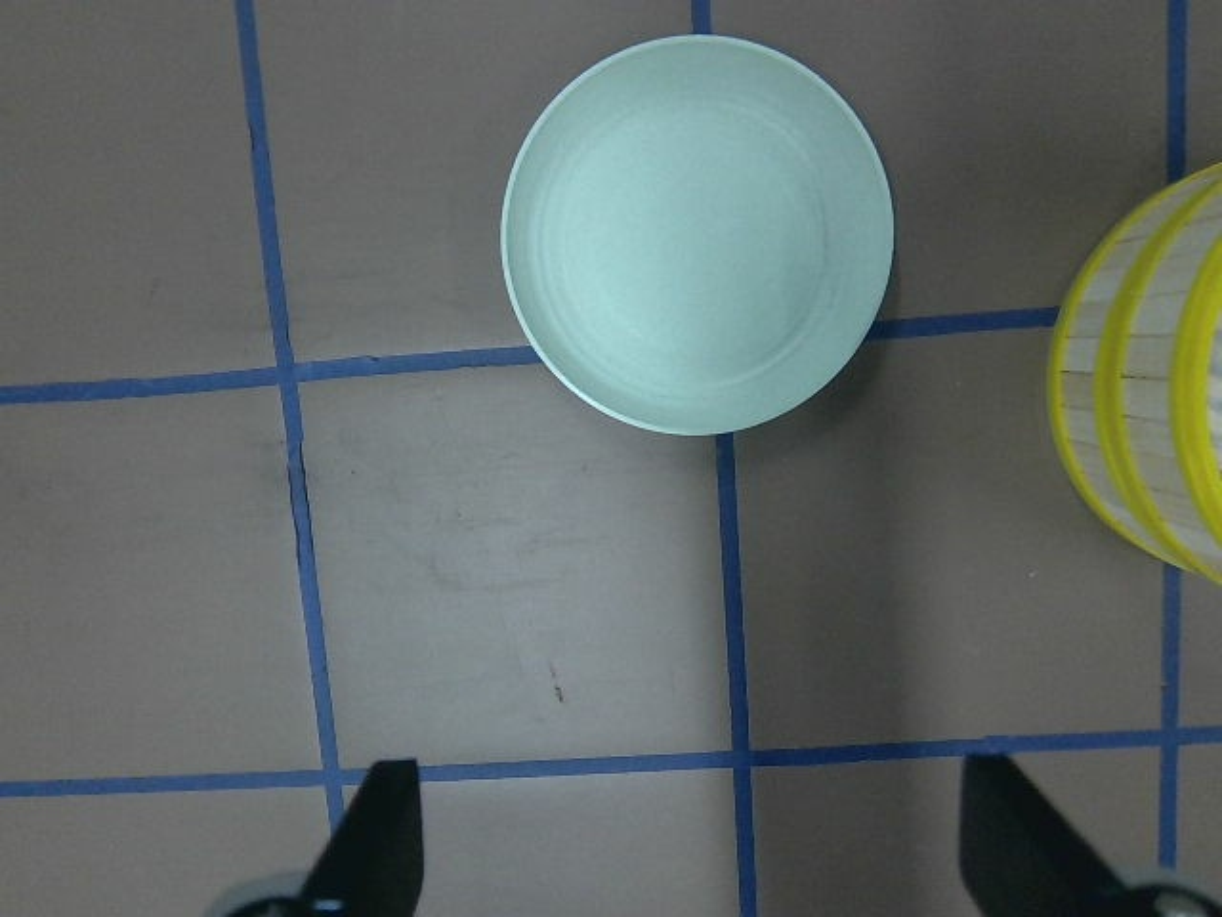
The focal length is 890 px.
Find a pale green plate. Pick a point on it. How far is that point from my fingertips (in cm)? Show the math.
Where the fingertips would meet: at (684, 779), depth ≈ 16.0 cm
Pale green plate: at (699, 234), depth ≈ 47.1 cm
Ahead = object depth − fingertip depth = 47.1 − 16.0 = 31.1 cm
Right of the fingertips ≈ 3.2 cm
Down from the fingertips ≈ -17.9 cm
Straight-line distance = √(ahead² + right² + down²) = √(31.1² + 3.2² + (-17.9)²) = 36.0 cm
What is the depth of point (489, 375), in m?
0.489
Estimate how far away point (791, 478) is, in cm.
48.8
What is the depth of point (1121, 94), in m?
0.457
